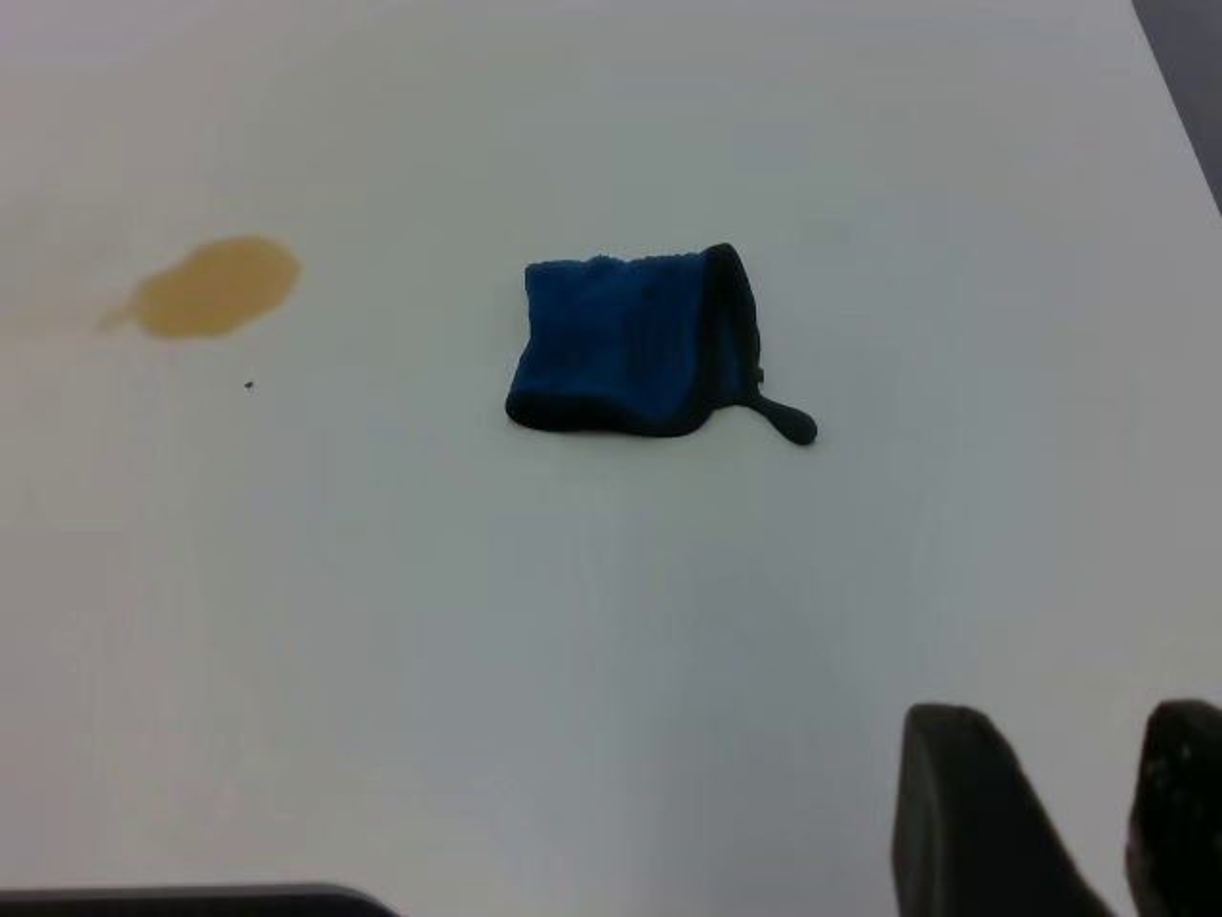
Quick check: how far is the rag seen at (631, 348) from the stain seen at (207, 289)? Answer in mm. Roughly is fine. Reply in plain English.

The distance separating the rag and the stain is roughly 232 millimeters.

Say the depth of the stain. Answer in mm. Roughly is fine. Reply in plain English.

In this image, the depth of the stain is roughly 621 millimeters.

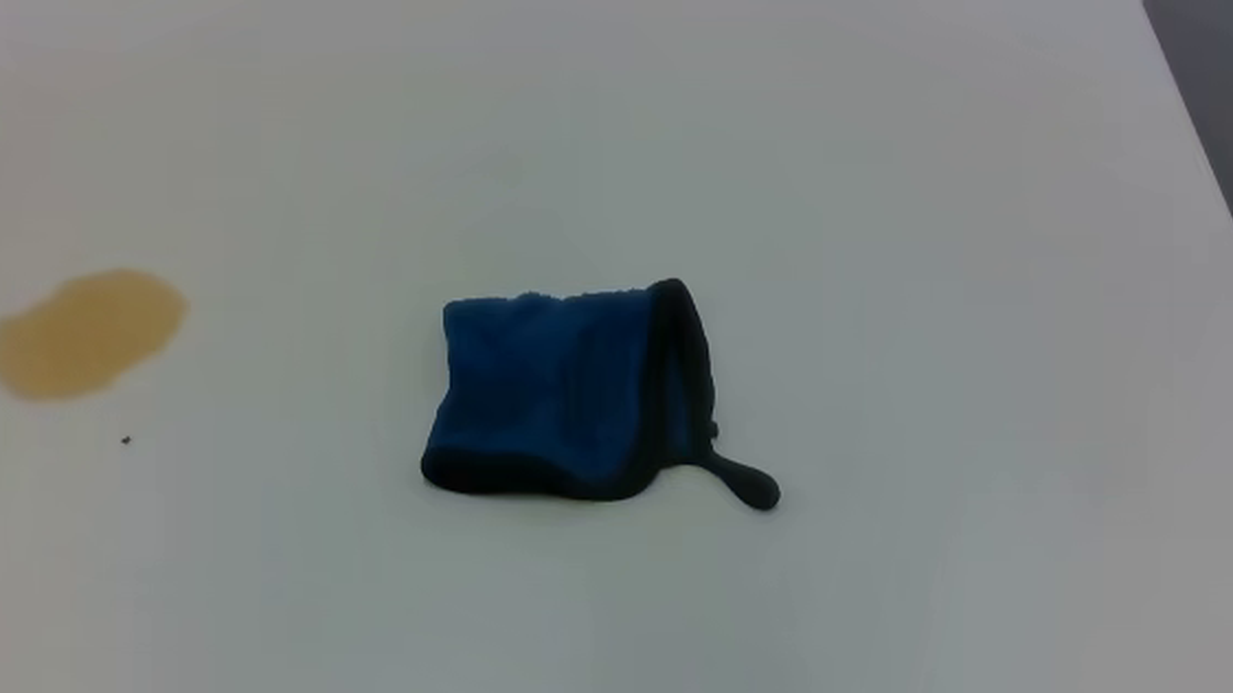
Quick check: how far is the blue rag seen at (564, 395) from the tea stain seen at (84, 334)? Answer in mm. Roughly is fine. Reply in plain English.

The distance separating the blue rag and the tea stain is roughly 227 millimeters.

Say the depth of the tea stain. Answer in mm. Roughly is fine. Reply in plain English.

In this image, the depth of the tea stain is roughly 619 millimeters.

